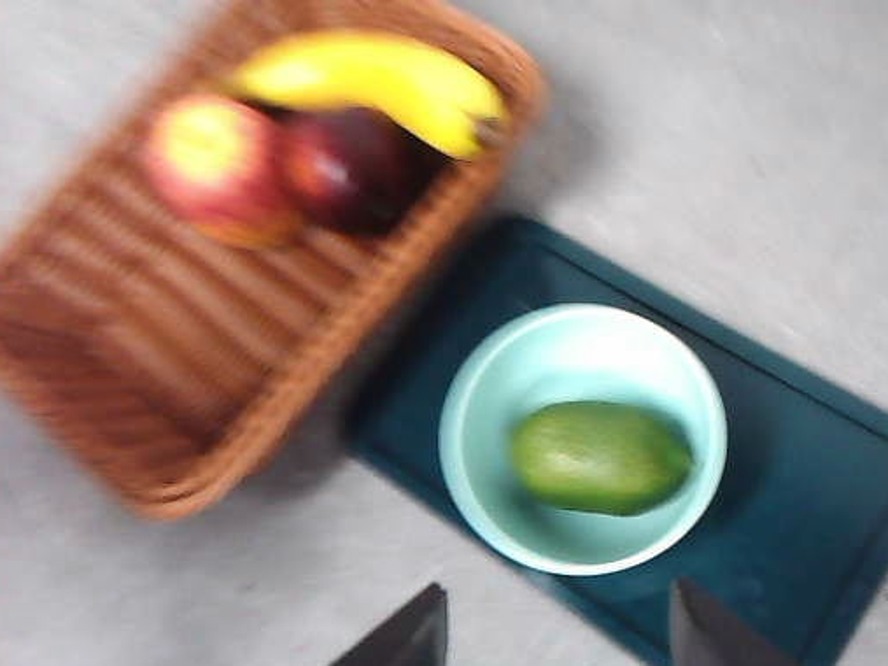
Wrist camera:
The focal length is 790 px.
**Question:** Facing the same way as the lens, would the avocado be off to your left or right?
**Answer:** right

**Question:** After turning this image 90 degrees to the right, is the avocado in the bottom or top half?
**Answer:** bottom

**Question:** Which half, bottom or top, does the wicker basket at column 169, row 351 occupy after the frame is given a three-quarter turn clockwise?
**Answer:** bottom

